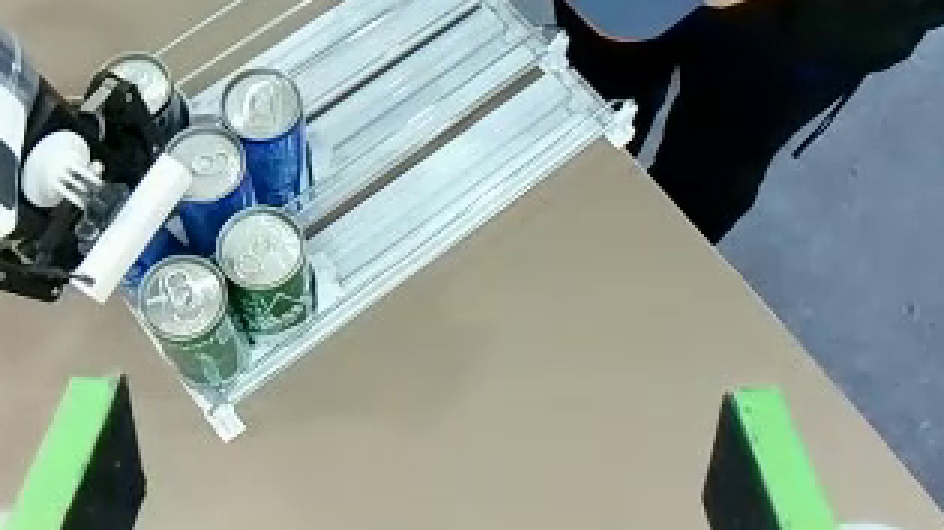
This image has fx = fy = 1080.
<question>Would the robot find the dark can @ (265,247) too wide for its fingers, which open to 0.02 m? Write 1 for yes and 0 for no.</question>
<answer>1</answer>
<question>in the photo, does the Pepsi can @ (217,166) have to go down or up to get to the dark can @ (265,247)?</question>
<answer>down</answer>
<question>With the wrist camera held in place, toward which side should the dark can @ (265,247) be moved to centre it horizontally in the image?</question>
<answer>right</answer>
